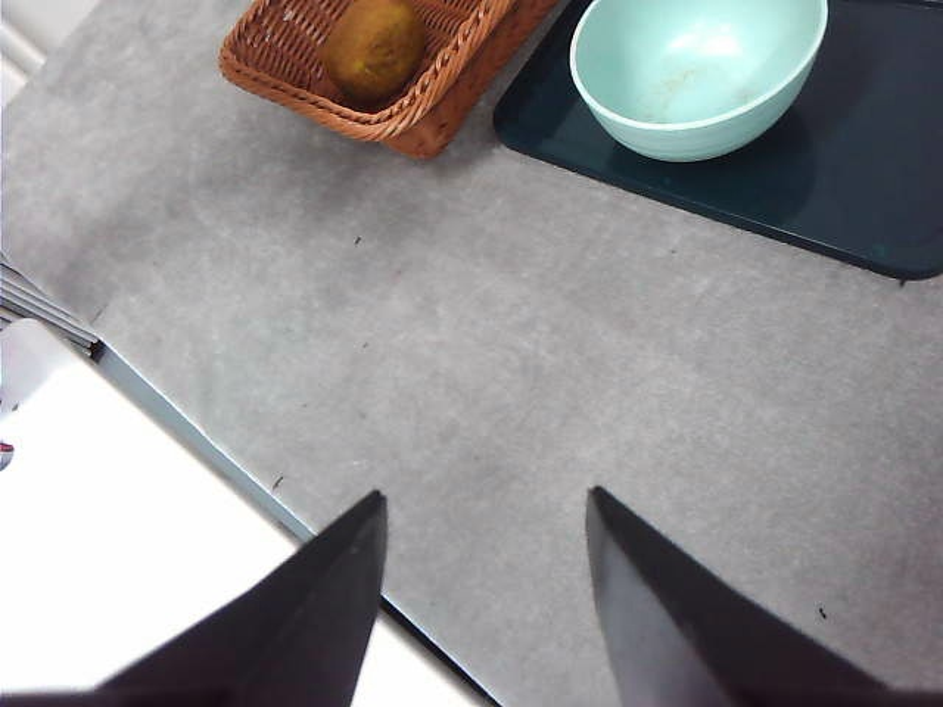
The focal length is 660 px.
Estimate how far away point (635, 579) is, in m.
0.091
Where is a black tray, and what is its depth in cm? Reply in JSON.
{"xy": [840, 183], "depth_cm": 32.4}
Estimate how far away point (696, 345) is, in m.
0.321
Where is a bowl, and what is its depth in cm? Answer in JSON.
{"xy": [685, 80], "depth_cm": 37.4}
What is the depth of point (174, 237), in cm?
48.9
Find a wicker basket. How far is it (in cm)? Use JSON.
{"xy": [270, 59], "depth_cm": 47.1}
